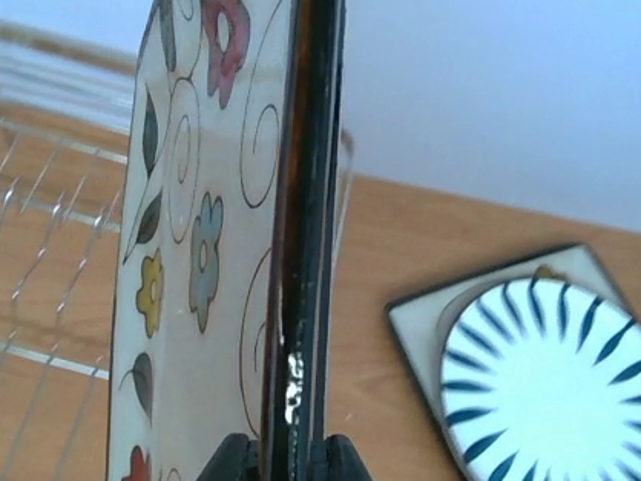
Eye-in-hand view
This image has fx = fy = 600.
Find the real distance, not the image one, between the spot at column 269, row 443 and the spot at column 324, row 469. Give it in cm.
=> 0.9 cm.
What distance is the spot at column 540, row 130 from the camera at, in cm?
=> 47.6 cm.
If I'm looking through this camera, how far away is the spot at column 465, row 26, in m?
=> 0.394 m.
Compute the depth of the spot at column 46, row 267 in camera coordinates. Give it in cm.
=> 44.1 cm.
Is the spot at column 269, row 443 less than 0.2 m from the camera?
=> Yes.
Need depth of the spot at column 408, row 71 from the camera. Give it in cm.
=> 43.3 cm.
